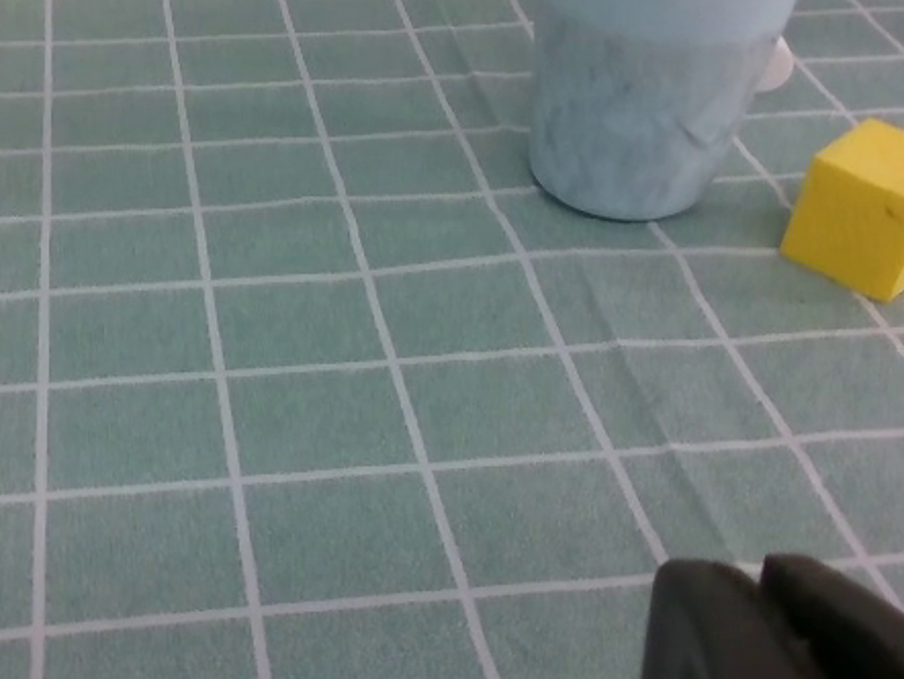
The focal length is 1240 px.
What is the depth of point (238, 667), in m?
0.268
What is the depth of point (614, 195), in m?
0.397
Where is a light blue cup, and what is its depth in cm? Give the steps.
Position in the image: (649, 70)
Edges: (537, 67), (751, 99)
Span in pixels = √((751 − 537)² + (99 − 67)²) = 216 px
Physical span ≈ 6.5 cm
Depth = focal length × physical span / span in pixels = 1240 × 6.5 / 216 = 37.3 cm
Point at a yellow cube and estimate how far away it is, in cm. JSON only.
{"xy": [857, 217], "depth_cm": 36.7}
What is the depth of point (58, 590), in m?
0.283
